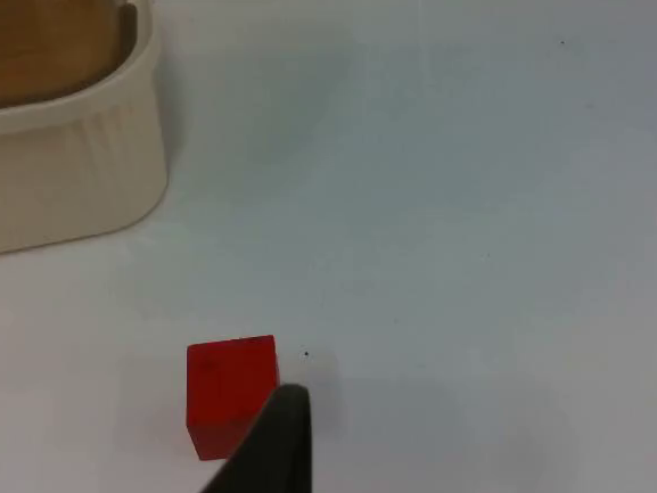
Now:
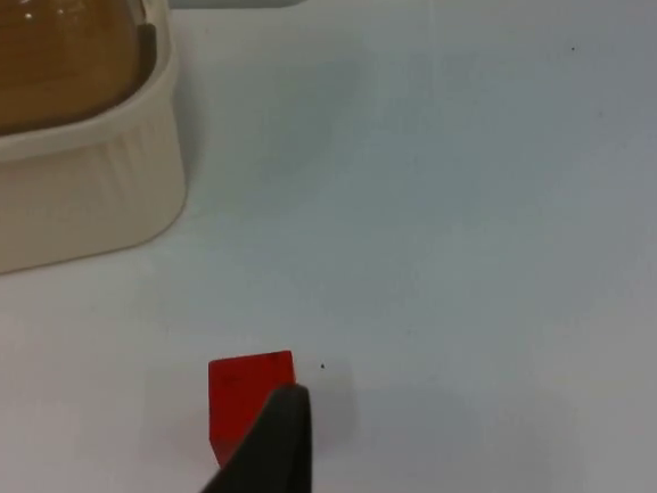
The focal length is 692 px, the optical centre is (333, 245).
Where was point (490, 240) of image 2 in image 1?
[477, 230]
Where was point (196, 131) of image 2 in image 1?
[179, 119]
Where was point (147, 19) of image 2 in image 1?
[128, 0]
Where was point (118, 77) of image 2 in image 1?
[97, 55]
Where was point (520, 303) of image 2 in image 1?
[508, 292]
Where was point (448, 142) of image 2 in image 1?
[435, 133]
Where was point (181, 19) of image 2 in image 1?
[164, 9]
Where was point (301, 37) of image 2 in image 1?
[287, 27]
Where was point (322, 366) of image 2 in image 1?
[306, 353]
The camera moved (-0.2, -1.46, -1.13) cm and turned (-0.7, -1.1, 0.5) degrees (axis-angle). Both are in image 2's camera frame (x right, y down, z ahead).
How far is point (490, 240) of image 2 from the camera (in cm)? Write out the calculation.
In image 1: (477, 230)
Lens distortion: small
With the camera's turn undone = (477, 230) rotated by (0.7, 1.1, -0.5) degrees = (491, 220)
Shift in y = 220 - 240 = -20 px
Pixels from centre = 220 - 245 = -25 px
Depth = (focal length * move down - pixels from centre * move ahead) / shift = (692 * (-1.46) - (-25) * (-1.13)) / (-20) = (-1010.32 - 28.25) / (-20) = -1038.57 / (-20) = 51.9 cm
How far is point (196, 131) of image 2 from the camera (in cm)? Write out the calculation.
In image 1: (179, 119)
Lens distortion: small
With the camera's turn undone = (179, 119) rotated by (0.7, 1.1, -0.5) degrees = (191, 112)
Shift in y = 112 - 131 = -19 px
Pixels from centre = 112 - 245 = -133 px
Depth = (focal length * move down - pixels from centre * move ahead) / shift = (692 * (-1.46) - (-133) * (-1.13)) / (-19) = (-1010.32 - 150.29) / (-19) = -1160.61 / (-19) = 61.1 cm
